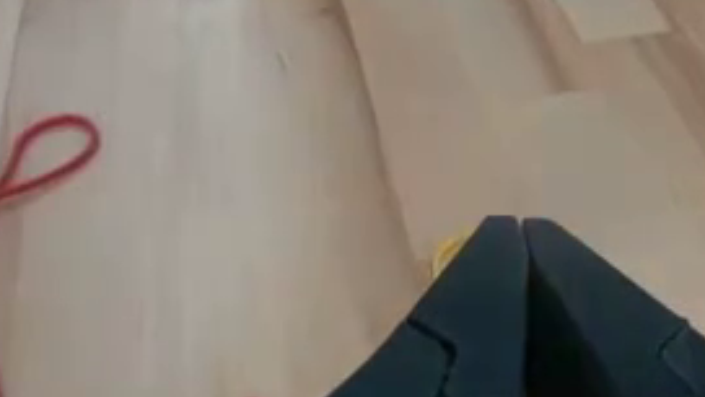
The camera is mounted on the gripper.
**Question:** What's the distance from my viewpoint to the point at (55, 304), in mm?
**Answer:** About 277 mm.

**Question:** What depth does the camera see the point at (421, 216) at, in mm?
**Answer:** About 287 mm.

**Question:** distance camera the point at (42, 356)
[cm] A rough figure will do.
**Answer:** About 27 cm.

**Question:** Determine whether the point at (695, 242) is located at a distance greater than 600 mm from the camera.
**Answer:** No.

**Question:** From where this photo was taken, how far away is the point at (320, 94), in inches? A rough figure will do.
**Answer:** About 13 in.

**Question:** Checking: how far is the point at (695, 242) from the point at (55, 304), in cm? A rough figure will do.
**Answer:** About 21 cm.

